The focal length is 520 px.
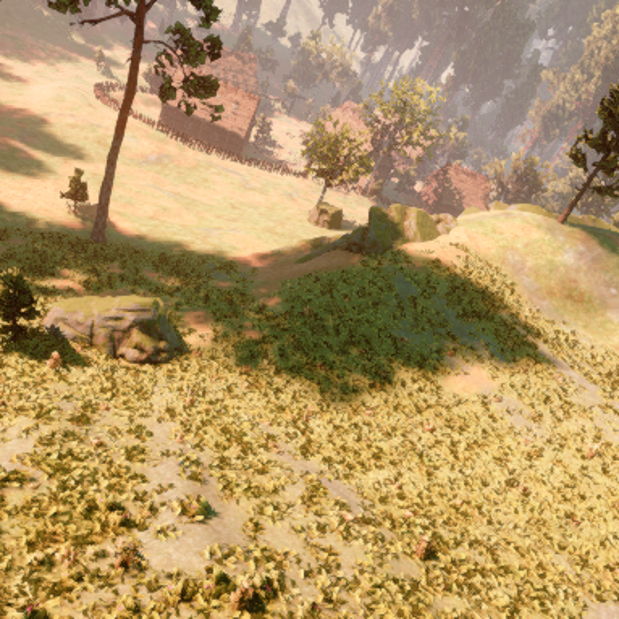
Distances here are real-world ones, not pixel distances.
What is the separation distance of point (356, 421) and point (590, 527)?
31.6ft

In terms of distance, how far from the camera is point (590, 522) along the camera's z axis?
63.9 ft

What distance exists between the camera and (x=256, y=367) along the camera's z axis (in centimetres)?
2555

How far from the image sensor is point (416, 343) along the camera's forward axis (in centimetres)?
2891

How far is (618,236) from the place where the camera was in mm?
43407

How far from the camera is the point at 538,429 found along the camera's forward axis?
2424cm

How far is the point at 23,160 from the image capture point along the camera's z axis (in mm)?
47345

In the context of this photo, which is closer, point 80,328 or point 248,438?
point 248,438

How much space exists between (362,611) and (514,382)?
18.6 metres

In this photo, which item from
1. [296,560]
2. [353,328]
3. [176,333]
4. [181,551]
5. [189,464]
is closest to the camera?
[181,551]

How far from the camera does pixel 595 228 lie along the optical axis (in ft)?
144

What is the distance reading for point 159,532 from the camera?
1209 cm

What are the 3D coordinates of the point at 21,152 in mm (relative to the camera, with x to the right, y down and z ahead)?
(-27206, -14589, 48616)

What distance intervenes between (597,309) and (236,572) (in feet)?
113

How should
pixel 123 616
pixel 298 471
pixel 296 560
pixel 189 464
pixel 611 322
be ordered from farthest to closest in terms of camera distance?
1. pixel 611 322
2. pixel 298 471
3. pixel 189 464
4. pixel 296 560
5. pixel 123 616

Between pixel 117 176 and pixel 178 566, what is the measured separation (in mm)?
48684

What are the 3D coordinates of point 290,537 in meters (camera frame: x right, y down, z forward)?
(-0.56, 6.43, 13.88)

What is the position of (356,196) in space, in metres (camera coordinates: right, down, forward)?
(6.44, -16.10, 79.60)

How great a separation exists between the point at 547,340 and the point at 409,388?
11.2 meters

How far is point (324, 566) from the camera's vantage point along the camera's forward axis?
1284 cm

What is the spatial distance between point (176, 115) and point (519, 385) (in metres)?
66.3

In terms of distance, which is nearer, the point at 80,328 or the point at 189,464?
the point at 189,464

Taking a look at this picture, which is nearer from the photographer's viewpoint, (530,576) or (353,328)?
(530,576)
